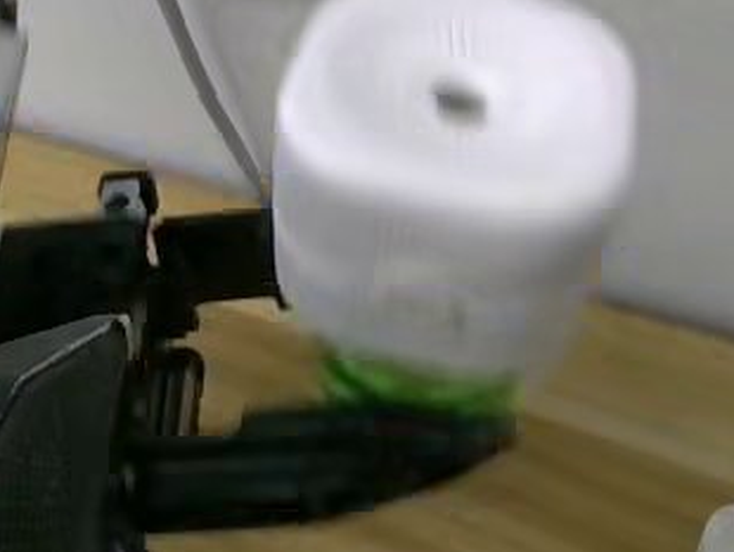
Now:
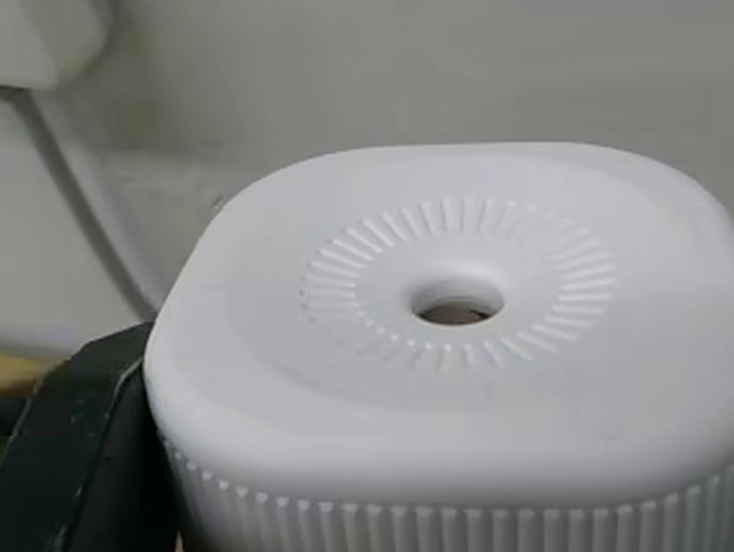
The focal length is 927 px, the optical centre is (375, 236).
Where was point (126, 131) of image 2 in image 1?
out of view
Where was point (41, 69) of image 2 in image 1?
out of view
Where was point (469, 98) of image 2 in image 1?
out of view
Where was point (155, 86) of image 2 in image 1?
out of view
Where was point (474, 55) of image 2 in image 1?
out of view
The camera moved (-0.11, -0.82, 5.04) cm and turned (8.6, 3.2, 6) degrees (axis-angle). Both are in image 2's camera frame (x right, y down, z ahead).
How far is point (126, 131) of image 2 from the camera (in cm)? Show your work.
Same point in image 1: out of view, so can't triangulate
Depth ≈ 31.5 cm
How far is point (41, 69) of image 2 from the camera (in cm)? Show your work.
Same point in image 1: out of view, so can't triangulate
Depth ≈ 24.6 cm
